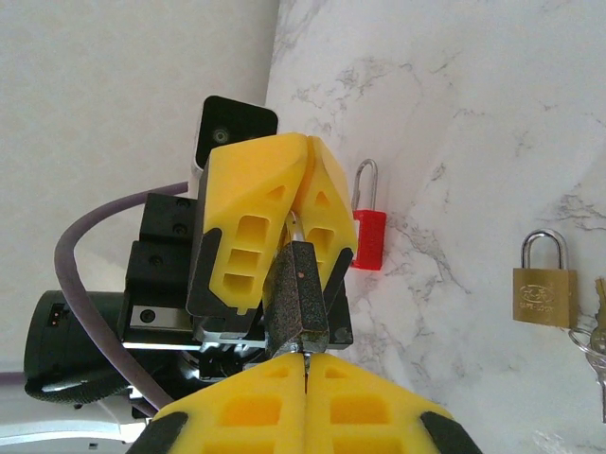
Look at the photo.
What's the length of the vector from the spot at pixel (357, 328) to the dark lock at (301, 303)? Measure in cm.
They're about 22.7 cm apart.
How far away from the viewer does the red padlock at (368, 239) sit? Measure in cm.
28.0 cm or so.
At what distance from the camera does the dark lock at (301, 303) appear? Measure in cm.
9.2 cm, roughly.
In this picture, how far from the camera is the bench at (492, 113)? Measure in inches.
Around 8.0 in.
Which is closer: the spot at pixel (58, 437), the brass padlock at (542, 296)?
The brass padlock at (542, 296) is the nearer one.
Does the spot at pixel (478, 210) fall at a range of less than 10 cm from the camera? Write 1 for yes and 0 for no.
0
